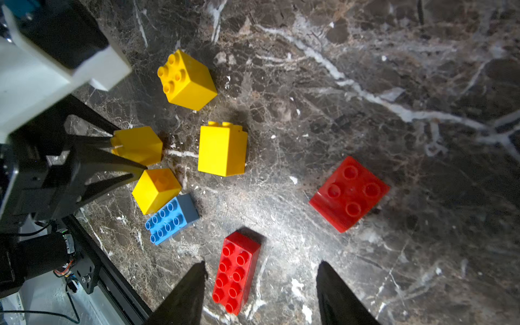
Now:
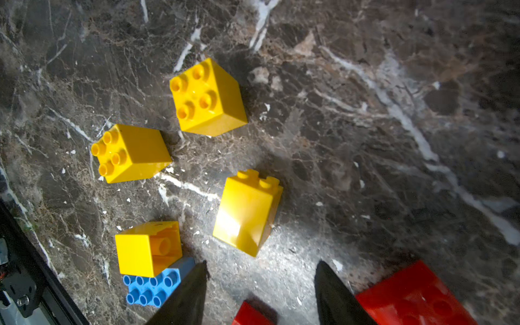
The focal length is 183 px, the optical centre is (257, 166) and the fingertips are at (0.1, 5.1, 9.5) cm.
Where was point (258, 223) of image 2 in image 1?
[224, 150]
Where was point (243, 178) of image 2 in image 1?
[212, 124]
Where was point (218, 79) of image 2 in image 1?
[186, 60]
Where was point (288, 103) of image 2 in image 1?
[241, 71]
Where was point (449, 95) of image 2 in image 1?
[341, 28]
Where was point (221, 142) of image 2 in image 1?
[203, 114]
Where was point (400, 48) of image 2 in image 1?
[304, 8]
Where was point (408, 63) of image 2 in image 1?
[311, 16]
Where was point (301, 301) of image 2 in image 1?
[274, 218]
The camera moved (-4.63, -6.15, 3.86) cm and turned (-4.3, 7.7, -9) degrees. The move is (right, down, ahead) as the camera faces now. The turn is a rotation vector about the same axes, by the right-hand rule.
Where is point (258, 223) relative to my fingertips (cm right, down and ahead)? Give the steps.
Same point in image 1: (224, 150)
Lens distortion: small
Without the rotation = (224, 150) rotated by (4.3, -7.7, 9) degrees = (202, 128)
Shift in y = 128 − 223 = -95 px
Pixels from centre = 128 − 166 = -38 px
Depth = (focal length × move down − pixels from centre × move ahead) / shift = (183 × (-6.15) − (-38) × 3.86) / (-95) = (-1125.45 − (-146.68)) / (-95) = -978.77 / (-95) = 10.3 cm
Right of the camera ≈ 0.1 cm
Down from the camera ≈ 3.0 cm
Offset = (right, down, depth) − fingertips = (0.1, 3.0, 10.3) − (0.1, 5.1, 9.5) = (0.0, -2.1, 0.8) cm
If I closed now, would that point be between the fingertips? no
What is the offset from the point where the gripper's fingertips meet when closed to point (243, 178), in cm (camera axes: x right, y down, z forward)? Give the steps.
Same point in image 1: (212, 124)
Lens distortion: small
Without the rotation = (212, 124) rotated by (4.3, -7.7, 9) degrees = (192, 98)
Shift in y = 98 − 178 = -80 px
Pixels from centre = 98 − 166 = -68 px
Depth = (focal length × move down − pixels from centre × move ahead) / shift = (183 × (-6.15) − (-68) × 3.86) / (-80) = (-1125.45 − (-262.48)) / (-80) = -862.97 / (-80) = 10.8 cm
Right of the camera = (x − centre x) × depth / focal length = (243 − 257) × 10.8 / 183 = -0.8 cm
Down from the camera = (y − centre y) × depth / focal length = (178 − 166) × 10.8 / 183 = 0.7 cm
Offset = (right, down, depth) − fingertips = (-0.8, 0.7, 10.8) − (0.1, 5.1, 9.5) = (-0.9, -4.4, 1.3) cm
If I closed now, would that point be between the fingertips? no
